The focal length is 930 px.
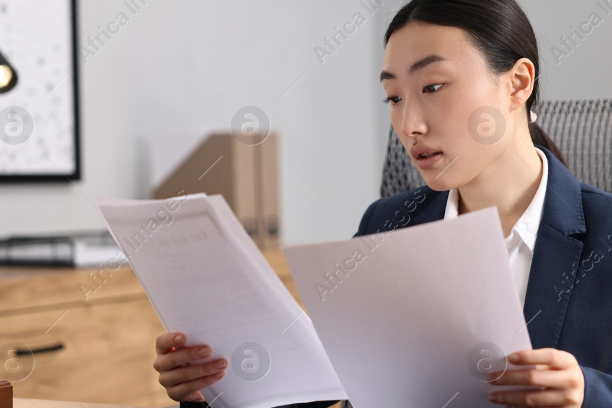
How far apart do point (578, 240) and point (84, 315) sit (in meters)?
1.39

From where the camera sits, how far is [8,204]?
2701 mm

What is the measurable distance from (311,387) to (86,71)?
201cm

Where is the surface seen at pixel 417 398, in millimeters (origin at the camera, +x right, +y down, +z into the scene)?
(121, 212, 996)

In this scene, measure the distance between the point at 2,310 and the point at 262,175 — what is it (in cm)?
111

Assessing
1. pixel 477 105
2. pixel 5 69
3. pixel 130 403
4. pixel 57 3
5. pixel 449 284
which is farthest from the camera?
pixel 57 3

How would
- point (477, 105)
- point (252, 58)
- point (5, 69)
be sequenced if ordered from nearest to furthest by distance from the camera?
1. point (477, 105)
2. point (5, 69)
3. point (252, 58)

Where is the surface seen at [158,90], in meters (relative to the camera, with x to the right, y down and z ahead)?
(-0.50, -0.38, 3.19)

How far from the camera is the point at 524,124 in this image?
1.56 metres

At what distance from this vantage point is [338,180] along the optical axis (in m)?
3.98

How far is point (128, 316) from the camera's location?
96.6 inches

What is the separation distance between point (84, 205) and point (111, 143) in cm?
23

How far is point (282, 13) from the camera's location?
3.74m

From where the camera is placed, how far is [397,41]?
1484 millimetres

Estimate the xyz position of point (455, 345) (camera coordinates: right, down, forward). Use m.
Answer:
(0.15, 0.14, 0.93)

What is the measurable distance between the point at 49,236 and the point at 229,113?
38.0 inches

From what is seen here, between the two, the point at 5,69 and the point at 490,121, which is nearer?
the point at 490,121

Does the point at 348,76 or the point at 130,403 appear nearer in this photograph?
the point at 130,403

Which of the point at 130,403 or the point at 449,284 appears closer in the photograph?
the point at 449,284

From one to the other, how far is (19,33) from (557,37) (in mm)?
2022

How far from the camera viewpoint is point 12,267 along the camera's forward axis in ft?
8.22

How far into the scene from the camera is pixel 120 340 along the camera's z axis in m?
2.43

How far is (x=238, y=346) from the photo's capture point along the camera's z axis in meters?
1.13
